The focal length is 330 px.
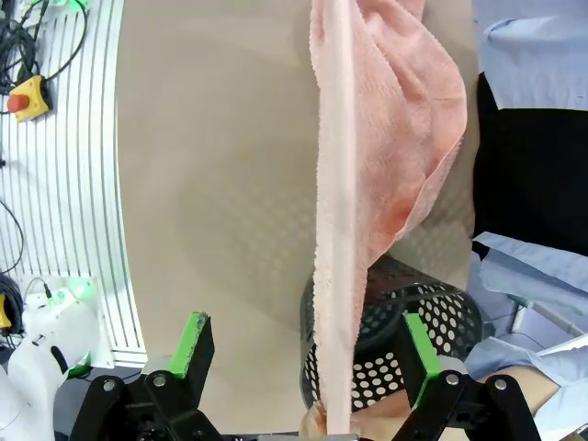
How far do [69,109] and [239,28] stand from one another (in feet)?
1.358

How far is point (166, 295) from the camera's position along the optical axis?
20.01 inches

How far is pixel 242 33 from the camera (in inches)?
17.01

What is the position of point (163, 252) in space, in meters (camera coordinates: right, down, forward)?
(-0.208, 0.039, 0.492)

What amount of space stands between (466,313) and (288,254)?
10.87 inches

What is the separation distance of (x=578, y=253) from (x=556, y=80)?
24.1 cm

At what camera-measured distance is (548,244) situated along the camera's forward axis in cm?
37.9

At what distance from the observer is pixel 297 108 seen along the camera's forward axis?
468 millimetres

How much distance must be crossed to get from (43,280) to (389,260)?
698 mm

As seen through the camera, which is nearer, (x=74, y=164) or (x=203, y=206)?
(x=203, y=206)

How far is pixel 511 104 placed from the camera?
1.383 ft

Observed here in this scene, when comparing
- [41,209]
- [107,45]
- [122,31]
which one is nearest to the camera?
[122,31]

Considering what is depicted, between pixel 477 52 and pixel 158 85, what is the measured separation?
53.9 centimetres

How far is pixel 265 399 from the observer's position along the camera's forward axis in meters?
0.575

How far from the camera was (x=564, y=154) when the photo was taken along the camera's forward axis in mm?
340

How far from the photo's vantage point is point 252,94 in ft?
1.495

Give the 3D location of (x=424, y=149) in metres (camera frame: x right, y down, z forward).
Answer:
(0.193, -0.116, 0.462)

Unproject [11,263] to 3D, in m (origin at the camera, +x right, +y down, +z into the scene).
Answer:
(-0.697, 0.089, 0.596)

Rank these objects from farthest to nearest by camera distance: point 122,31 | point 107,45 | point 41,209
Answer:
point 41,209 → point 107,45 → point 122,31

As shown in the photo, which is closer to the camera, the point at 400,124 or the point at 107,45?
the point at 400,124

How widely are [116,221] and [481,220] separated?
0.700 meters

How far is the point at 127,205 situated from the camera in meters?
0.469
